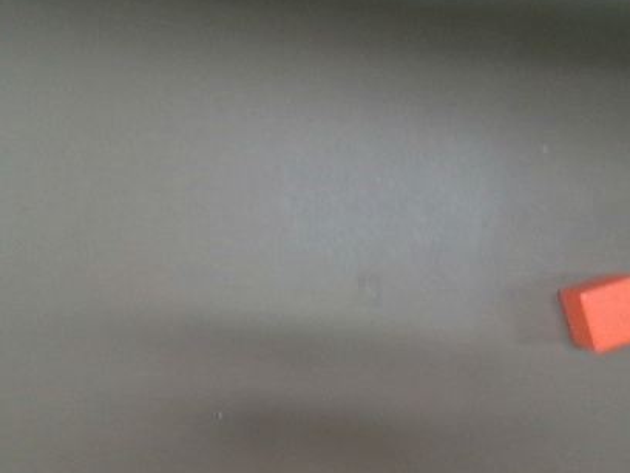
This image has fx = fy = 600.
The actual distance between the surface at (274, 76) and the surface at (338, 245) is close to 15.5 centimetres.
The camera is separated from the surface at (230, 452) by 52.4 centimetres.
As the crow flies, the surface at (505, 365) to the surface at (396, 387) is 9.7 centimetres.
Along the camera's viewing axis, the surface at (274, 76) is 52.9 centimetres out.
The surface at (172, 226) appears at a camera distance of 53.1 centimetres.
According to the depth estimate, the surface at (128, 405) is 53.0 centimetres from the camera.
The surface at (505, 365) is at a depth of 51.3 centimetres.
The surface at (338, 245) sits 52.3 centimetres from the camera.
